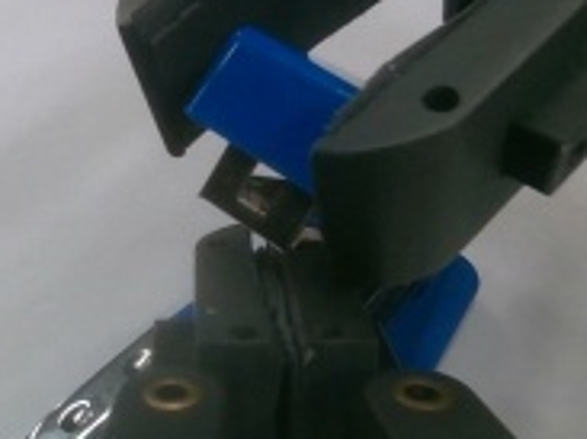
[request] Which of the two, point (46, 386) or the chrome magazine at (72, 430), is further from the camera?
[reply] point (46, 386)
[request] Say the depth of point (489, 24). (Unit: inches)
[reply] 3.3 in
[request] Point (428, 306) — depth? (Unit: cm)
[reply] 18.2 cm
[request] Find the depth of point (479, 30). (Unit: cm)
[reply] 8.4 cm
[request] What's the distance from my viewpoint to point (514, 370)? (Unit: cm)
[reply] 19.2 cm
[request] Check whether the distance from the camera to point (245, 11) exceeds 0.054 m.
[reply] yep
